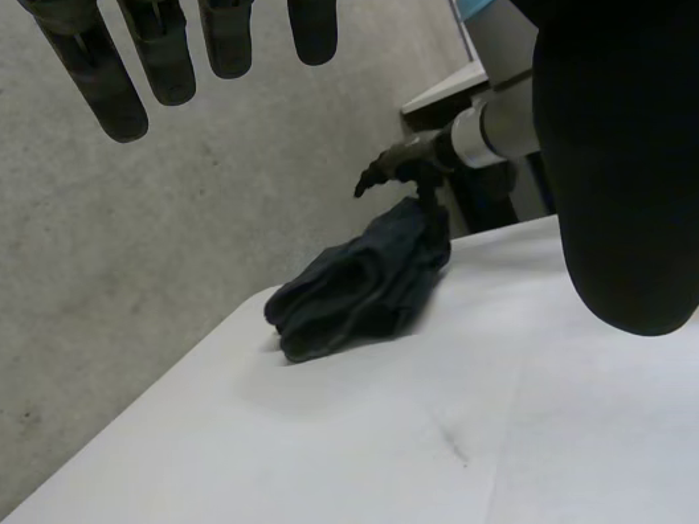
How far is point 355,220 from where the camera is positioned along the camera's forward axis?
1331 millimetres

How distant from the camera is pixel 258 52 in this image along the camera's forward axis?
113.1cm

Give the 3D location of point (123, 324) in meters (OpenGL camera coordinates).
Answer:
(-0.323, -0.090, -0.730)

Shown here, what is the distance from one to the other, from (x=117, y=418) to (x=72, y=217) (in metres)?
0.281

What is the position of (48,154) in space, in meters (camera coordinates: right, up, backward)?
(-0.410, 0.147, -0.685)

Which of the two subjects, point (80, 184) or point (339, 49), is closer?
point (80, 184)

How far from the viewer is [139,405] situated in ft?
2.270

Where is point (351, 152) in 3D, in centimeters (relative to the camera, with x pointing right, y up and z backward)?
(0.5, 29.2, -138.6)

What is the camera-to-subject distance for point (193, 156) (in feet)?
2.989

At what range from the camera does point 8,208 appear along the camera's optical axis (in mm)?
628

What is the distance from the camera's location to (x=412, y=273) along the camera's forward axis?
56.7cm

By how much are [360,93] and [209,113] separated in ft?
2.123

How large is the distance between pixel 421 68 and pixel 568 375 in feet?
5.884

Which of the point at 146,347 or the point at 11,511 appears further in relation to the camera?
the point at 146,347

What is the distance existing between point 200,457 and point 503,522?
1.003ft

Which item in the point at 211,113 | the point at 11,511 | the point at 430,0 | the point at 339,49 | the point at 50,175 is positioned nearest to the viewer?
the point at 11,511

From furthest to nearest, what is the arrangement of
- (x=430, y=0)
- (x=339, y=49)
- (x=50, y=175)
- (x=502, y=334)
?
(x=430, y=0) > (x=339, y=49) > (x=50, y=175) > (x=502, y=334)

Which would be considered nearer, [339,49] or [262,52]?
[262,52]

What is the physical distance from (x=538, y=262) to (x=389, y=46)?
139.3cm

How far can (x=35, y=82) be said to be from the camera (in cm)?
68.8

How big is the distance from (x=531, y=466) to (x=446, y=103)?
160.2 cm

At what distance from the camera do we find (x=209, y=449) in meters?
0.504

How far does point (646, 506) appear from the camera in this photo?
0.275 m
